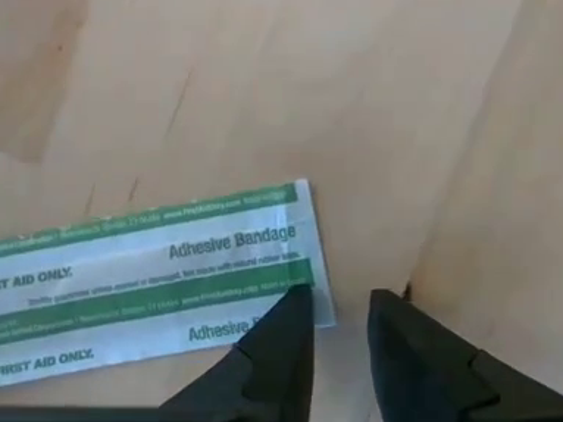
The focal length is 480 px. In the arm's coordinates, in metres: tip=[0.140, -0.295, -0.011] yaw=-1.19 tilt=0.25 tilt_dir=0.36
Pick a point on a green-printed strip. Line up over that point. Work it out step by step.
Green-printed strip: pixel (256, 283)
Where the gripper would land: (347, 312)
Offset right in the picture ≈ -0.019 m
Offset up in the picture ≈ 0.010 m
Picture right, in the arm's axes = (cos(yaw), sin(yaw)) = (cos(-1.19), sin(-1.19)) = (0.372, -0.928)
Picture up, in the arm's axes = (-sin(yaw), cos(yaw)) = (0.928, 0.372)
Move = offset right × picture right + offset up × picture up = -0.019 × (0.372, -0.928) + 0.010 × (0.928, 0.372) = (0.002, 0.021) m
Target = tip + move = (0.140, -0.295) + (0.002, 0.021) = (0.142, -0.274) m
Length of the move = √(0.002² + 0.021²) = 0.021 m
Already lined up (within 0.02 m)? 0.021 ≥ 0.02, so no
